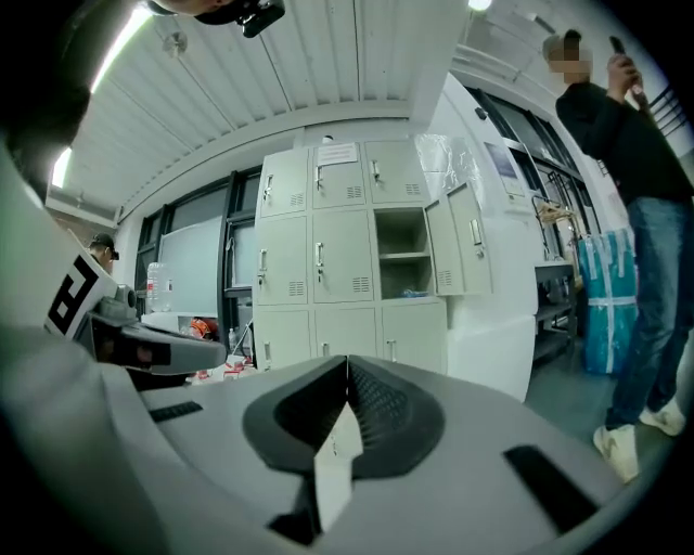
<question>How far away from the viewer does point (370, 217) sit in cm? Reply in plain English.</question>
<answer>Point (370, 217) has a depth from the camera of 72.2 cm.</answer>
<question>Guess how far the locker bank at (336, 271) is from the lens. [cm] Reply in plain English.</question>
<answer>Seen from the camera, the locker bank at (336, 271) lies at a depth of 70.9 cm.</answer>
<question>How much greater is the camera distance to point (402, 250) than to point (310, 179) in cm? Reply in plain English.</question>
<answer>Measured from the camera, point (402, 250) sits behind point (310, 179) by 33.2 cm.</answer>
